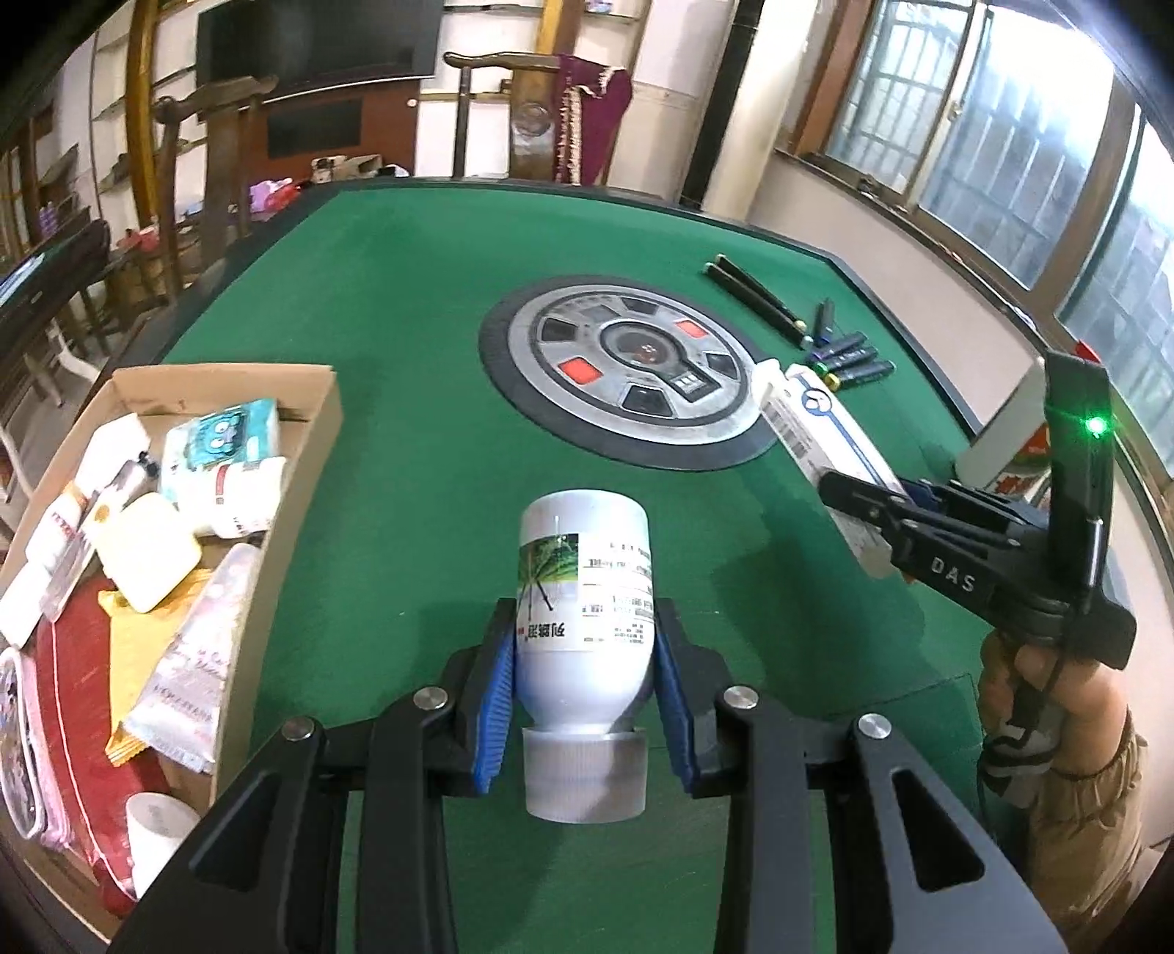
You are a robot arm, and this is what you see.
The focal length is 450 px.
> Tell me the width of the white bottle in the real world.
3.1 cm.
